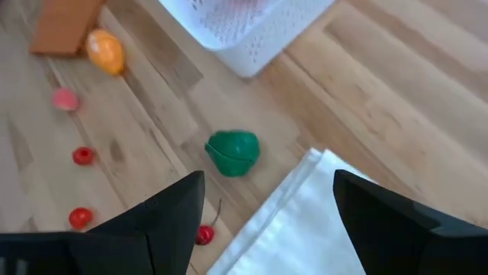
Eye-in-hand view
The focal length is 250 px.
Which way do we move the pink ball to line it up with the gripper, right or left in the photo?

right

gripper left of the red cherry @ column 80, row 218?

no

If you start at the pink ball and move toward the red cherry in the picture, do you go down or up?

down

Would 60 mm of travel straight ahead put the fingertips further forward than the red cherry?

no

